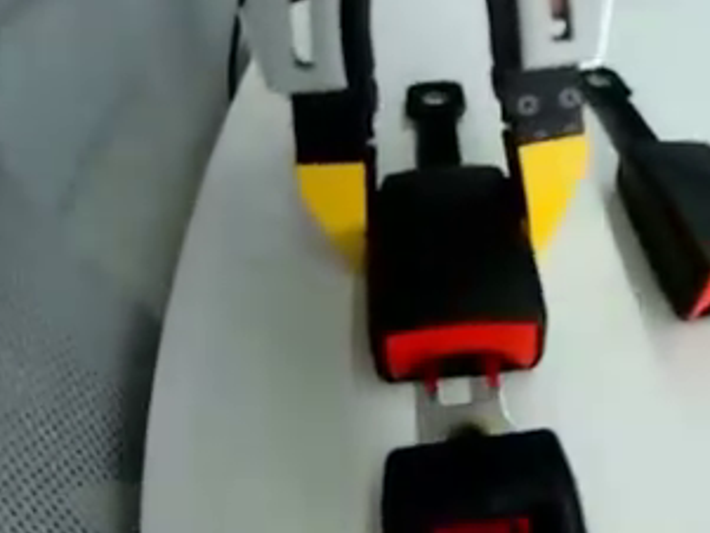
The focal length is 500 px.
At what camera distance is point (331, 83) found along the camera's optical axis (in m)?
0.133

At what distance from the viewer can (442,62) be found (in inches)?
10.29

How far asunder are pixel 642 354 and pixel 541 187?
65 millimetres

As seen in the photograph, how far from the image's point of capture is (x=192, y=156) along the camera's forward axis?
27.4cm

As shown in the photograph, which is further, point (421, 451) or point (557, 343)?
point (557, 343)

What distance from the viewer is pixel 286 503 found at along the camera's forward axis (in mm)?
137

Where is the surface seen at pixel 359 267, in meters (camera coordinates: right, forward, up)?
(0.002, 0.182, 0.000)

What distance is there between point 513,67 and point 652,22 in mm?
250

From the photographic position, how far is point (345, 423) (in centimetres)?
14.9

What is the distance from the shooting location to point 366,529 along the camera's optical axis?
128mm

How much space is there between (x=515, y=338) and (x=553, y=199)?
0.048 metres

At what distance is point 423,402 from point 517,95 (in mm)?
95

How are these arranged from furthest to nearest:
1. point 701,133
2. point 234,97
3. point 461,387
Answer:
point 234,97, point 701,133, point 461,387

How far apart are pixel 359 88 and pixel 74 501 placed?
0.160 meters

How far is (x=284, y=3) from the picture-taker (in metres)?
0.121

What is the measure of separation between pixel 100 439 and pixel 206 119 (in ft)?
0.655

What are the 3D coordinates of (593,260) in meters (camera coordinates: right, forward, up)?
(0.085, 0.166, 0.004)

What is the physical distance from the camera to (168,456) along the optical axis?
154 millimetres

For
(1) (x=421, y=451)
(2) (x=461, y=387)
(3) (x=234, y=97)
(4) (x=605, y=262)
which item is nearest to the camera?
(1) (x=421, y=451)

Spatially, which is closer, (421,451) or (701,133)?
(421,451)

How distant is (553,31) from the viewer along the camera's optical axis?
0.120 metres

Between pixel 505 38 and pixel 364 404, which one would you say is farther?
pixel 364 404

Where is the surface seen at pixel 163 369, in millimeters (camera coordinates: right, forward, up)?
(-72, 174, -35)
